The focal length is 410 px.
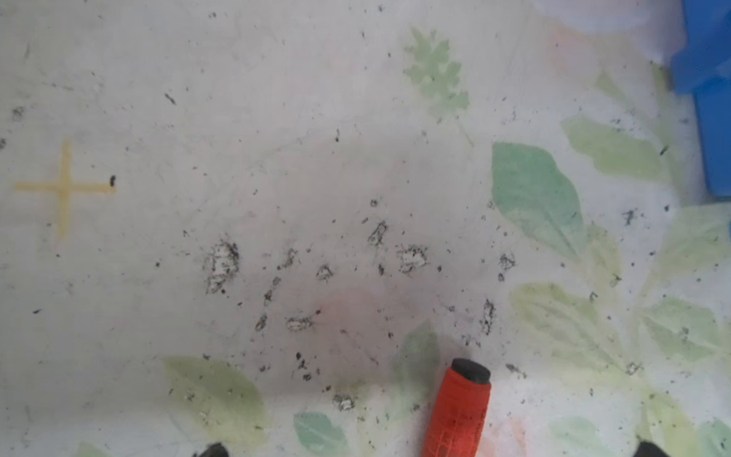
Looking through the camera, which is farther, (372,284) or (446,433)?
(372,284)

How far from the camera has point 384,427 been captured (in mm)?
156

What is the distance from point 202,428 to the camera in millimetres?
160

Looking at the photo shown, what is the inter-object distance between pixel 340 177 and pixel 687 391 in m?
0.162

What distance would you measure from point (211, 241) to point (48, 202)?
5.6 cm

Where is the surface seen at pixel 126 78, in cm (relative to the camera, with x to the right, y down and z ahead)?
(-8.4, -5.1, 16.9)

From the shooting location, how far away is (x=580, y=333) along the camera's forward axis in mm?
153

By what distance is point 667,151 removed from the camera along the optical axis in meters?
0.154

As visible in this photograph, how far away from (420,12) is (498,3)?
3.2cm

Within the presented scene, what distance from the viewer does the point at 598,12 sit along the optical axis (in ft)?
0.523

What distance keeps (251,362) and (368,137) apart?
8.9 centimetres

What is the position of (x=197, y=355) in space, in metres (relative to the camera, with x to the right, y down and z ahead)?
(-0.059, 0.043, 0.161)

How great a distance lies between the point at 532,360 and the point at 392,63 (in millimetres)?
122

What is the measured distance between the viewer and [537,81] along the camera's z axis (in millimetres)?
160

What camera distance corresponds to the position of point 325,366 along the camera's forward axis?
159mm

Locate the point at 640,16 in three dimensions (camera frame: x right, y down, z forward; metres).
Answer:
(0.115, -0.083, 0.158)

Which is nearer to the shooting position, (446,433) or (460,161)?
(446,433)

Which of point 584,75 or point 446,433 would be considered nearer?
point 446,433

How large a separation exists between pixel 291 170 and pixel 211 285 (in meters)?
0.048

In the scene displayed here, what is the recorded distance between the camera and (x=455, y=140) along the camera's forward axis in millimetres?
160

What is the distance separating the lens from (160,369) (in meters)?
0.162
